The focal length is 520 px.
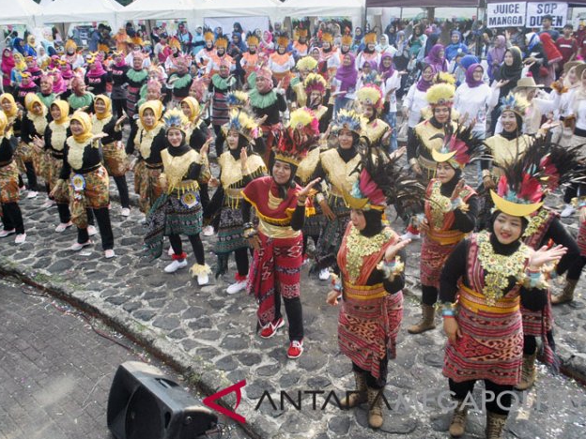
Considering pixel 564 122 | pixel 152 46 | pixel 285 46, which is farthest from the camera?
pixel 152 46

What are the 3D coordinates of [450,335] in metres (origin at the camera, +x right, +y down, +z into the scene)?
(1.11, 0.82, 3.66)

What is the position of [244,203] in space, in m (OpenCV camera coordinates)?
(-0.50, -0.17, 5.32)

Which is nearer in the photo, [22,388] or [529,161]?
[529,161]

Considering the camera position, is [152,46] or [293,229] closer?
[293,229]

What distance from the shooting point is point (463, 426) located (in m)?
4.07

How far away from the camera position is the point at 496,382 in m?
3.64

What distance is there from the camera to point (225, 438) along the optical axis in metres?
4.27

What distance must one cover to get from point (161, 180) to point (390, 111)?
5744 mm

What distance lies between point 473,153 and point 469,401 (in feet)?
7.73

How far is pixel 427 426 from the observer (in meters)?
4.22

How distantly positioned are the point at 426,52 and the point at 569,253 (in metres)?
14.3

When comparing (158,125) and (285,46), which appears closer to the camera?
(158,125)

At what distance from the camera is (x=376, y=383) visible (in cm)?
406

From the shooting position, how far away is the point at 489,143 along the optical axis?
19.2 ft

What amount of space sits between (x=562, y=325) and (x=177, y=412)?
4026 millimetres

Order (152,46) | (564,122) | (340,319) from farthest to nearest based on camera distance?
(152,46), (564,122), (340,319)

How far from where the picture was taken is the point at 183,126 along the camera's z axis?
6.14m

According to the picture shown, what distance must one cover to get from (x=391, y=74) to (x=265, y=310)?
8.04m

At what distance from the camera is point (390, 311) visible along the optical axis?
390 cm

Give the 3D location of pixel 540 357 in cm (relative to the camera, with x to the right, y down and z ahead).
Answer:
(234, 131, 492)

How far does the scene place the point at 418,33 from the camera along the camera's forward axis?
17663 mm

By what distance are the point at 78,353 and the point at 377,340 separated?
3285 millimetres
